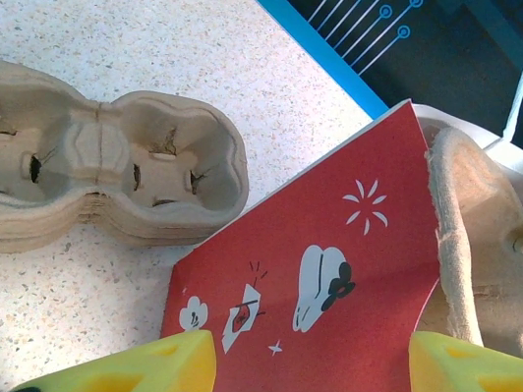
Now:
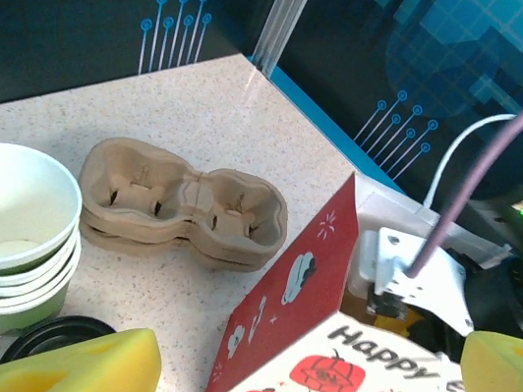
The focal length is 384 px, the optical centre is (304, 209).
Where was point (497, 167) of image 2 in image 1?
moved
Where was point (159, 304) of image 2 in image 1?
[73, 306]
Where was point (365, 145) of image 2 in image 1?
[323, 29]
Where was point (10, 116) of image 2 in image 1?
out of view
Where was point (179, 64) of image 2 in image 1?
out of view
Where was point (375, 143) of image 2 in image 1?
[337, 26]
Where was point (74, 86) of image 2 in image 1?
out of view
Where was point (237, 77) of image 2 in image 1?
out of view
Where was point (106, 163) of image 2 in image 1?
out of view
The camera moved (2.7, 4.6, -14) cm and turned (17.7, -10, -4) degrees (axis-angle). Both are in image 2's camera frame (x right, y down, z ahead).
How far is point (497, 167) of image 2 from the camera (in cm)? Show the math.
Same point in image 1: it moved, so can't triangulate
Estimated depth ≈ 19.4 cm
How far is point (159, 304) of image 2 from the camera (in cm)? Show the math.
Same point in image 1: (73, 306)
Lens distortion: small
With the camera's turn undone = (73, 306) rotated by (-17.7, 10, 4) degrees = (124, 416)
Shift in y = 416 − 304 = 112 px
Pixels from centre = 416 − 209 = 207 px
Depth = (focal length × move down − pixels from centre × move ahead) ÷ shift = (384 × 4.6 − 207 × (-14)) ÷ 112 = (1766.4 − (-2898)) ÷ 112 = 4664.4 ÷ 112 = 41.6 cm
